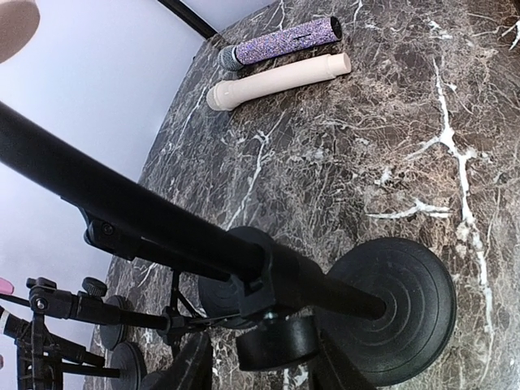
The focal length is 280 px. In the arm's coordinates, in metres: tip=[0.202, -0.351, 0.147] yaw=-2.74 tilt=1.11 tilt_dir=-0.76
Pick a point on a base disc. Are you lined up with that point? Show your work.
Base disc: pixel (394, 347)
Spot straight below the gripper: (260, 343)
Offset right in the picture ≈ 0.021 m
Offset up in the picture ≈ -0.010 m
Picture right, in the arm's axes = (cos(yaw), sin(yaw)) = (cos(-2.74), sin(-2.74)) = (-0.920, -0.391)
Picture up, in the arm's axes = (-sin(yaw), cos(yaw)) = (0.391, -0.920)
Move = offset right × picture right + offset up × picture up = 0.021 × (-0.920, -0.391) + (-0.010) × (0.391, -0.920) = (-0.023, 0.001) m
Goal = tip + move = (0.202, -0.351) + (-0.023, 0.001) = (0.179, -0.350) m
Length of the move = √((-0.023)² + 0.001²) = 0.023 m
Lined up (within 0.02 m)? 0.023 ≥ 0.02, so no
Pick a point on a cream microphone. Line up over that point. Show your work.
Cream microphone: pixel (226, 95)
Spot straight below the gripper: (260, 343)
Offset right in the picture ≈ -0.130 m
Offset up in the picture ≈ 0.332 m
Picture right, in the arm's axes = (cos(yaw), sin(yaw)) = (cos(-2.74), sin(-2.74)) = (-0.920, -0.391)
Picture up, in the arm's axes = (-sin(yaw), cos(yaw)) = (0.391, -0.920)
Move = offset right × picture right + offset up × picture up = -0.130 × (-0.920, -0.391) + 0.332 × (0.391, -0.920) = (0.249, -0.255) m
Goal = tip + move = (0.202, -0.351) + (0.249, -0.255) = (0.451, -0.606) m
Length of the move = √(0.249² + (-0.255)²) = 0.356 m
Already lined up (within 0.02 m)? 0.356 ≥ 0.02, so no
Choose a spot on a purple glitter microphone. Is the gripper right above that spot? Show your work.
Purple glitter microphone: pixel (320, 32)
Spot straight below the gripper: (260, 343)
Offset right in the picture ≈ 0.033 m
Offset up in the picture ≈ 0.352 m
Picture right, in the arm's axes = (cos(yaw), sin(yaw)) = (cos(-2.74), sin(-2.74)) = (-0.920, -0.391)
Picture up, in the arm's axes = (-sin(yaw), cos(yaw)) = (0.391, -0.920)
Move = offset right × picture right + offset up × picture up = 0.033 × (-0.920, -0.391) + 0.352 × (0.391, -0.920) = (0.107, -0.337) m
Goal = tip + move = (0.202, -0.351) + (0.107, -0.337) = (0.309, -0.688) m
Length of the move = √(0.107² + (-0.337)²) = 0.354 m
Lined up (within 0.02 m)? 0.354 ≥ 0.02, so no
